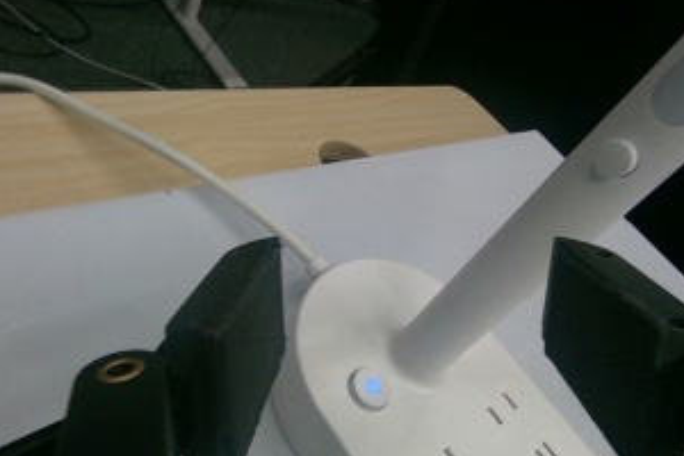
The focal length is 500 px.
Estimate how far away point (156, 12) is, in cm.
158.4
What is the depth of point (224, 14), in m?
1.73
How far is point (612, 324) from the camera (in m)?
0.08
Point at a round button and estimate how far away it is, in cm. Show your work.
Pixel: (370, 393)
Edges: (369, 370), (369, 409)
Span in pixels = 409 − 370 = 39 px
Actual span ≈ 1.3 cm
Distance from the camera = focal length × actual span / span in pixels = 500 × 1.3 / 39 = 16.7 cm
